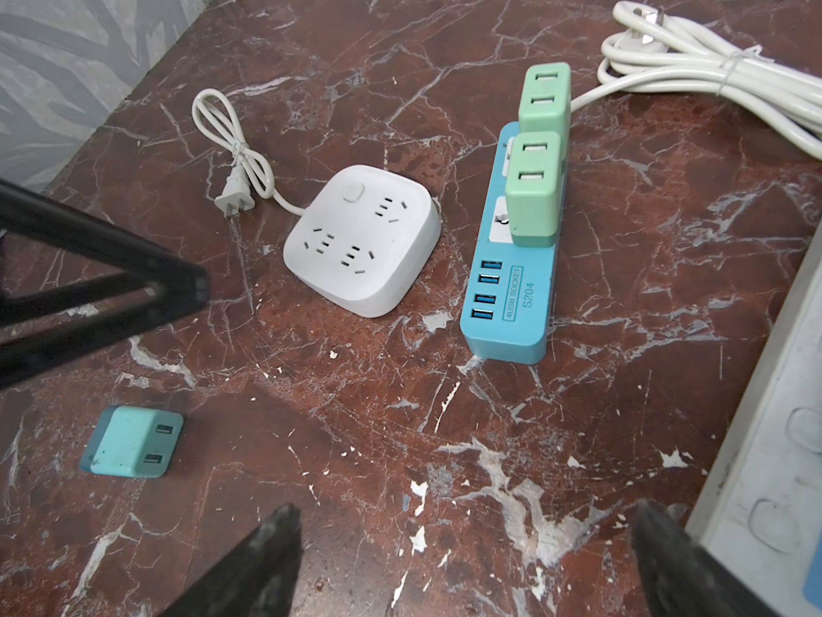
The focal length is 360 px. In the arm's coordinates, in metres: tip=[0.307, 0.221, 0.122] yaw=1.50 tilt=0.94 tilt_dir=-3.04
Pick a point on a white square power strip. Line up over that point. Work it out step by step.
White square power strip: at (361, 237)
Spot straight below the gripper: (506, 512)
Error right in the image ~ -0.088 m
Error up in the image ~ 0.163 m
Image right, in the arm's axes = (cos(yaw), sin(yaw)) = (cos(1.50), sin(1.50)) = (0.071, 0.997)
Image up, in the arm's axes = (-sin(yaw), cos(yaw)) = (-0.997, 0.071)
Move = error right * image right + error up * image up = -0.088 * (0.071, 0.997) + 0.163 * (-0.997, 0.071) = (-0.169, -0.076) m
New position = tip + move = (0.307, 0.221) + (-0.169, -0.076) = (0.138, 0.145) m
Length of the move = sqrt((-0.169)**2 + (-0.076)**2) = 0.185 m
Lined up before moving (within 0.02 m)? 0.185 >= 0.02, so no
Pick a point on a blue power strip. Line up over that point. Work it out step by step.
Blue power strip: at (511, 298)
Spot straight below the gripper: (506, 512)
Error right in the image ~ 0.014 m
Error up in the image ~ 0.104 m
Image right, in the arm's axes = (cos(yaw), sin(yaw)) = (cos(1.50), sin(1.50)) = (0.071, 0.997)
Image up, in the arm's axes = (-sin(yaw), cos(yaw)) = (-0.997, 0.071)
Move = error right * image right + error up * image up = 0.014 * (0.071, 0.997) + 0.104 * (-0.997, 0.071) = (-0.103, 0.021) m
New position = tip + move = (0.307, 0.221) + (-0.103, 0.021) = (0.204, 0.242) m
Length of the move = sqrt((-0.103)**2 + 0.021**2) = 0.105 m
Lined up before moving (within 0.02 m)? 0.105 >= 0.02, so no
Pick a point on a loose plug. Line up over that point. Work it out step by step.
Loose plug: at (131, 443)
Spot straight below the gripper: (506, 512)
Error right in the image ~ -0.237 m
Error up in the image ~ 0.039 m
Image right, in the arm's axes = (cos(yaw), sin(yaw)) = (cos(1.50), sin(1.50)) = (0.071, 0.997)
Image up, in the arm's axes = (-sin(yaw), cos(yaw)) = (-0.997, 0.071)
Move = error right * image right + error up * image up = -0.237 * (0.071, 0.997) + 0.039 * (-0.997, 0.071) = (-0.056, -0.234) m
New position = tip + move = (0.307, 0.221) + (-0.056, -0.234) = (0.251, -0.013) m
Length of the move = sqrt((-0.056)**2 + (-0.234)**2) = 0.241 m
Lined up before moving (within 0.02 m)? 0.241 >= 0.02, so no
